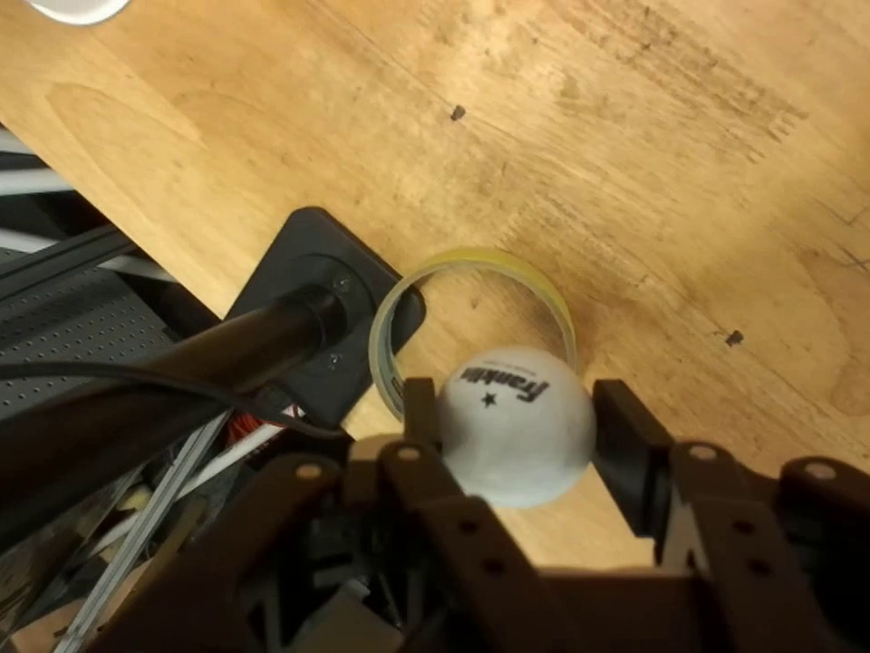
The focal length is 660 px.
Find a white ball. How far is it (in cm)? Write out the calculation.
Position in the image: (519, 429)
Edge pixels: (506, 347), (529, 506)
Size in the image = sqrt((529 - 506)^2 + (506 - 347)^2) = 161 px
True size: about 3.8 cm
Distance = focal length * true size / size in the image = 660 * 3.8 / 161 = 15.6 cm
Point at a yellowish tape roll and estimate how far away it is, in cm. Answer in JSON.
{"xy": [498, 261], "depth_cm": 26.6}
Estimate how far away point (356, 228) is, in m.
0.295
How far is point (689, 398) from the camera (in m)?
0.266
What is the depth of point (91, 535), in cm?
161.0
